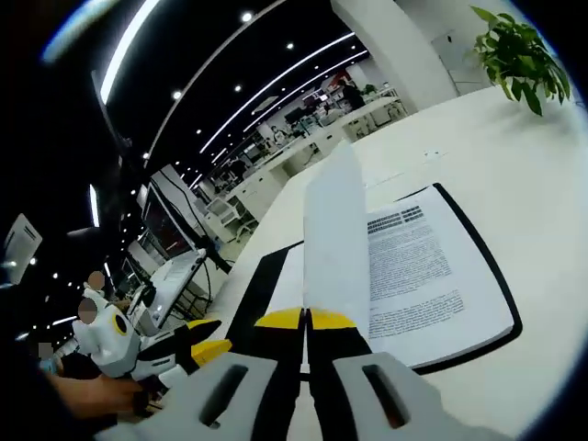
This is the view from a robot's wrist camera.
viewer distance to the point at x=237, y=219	319 cm
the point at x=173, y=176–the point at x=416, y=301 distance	539 cm
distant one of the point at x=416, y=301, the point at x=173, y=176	the point at x=173, y=176
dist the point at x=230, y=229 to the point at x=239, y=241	32 cm
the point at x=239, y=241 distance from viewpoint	330 cm
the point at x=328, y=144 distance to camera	221 cm
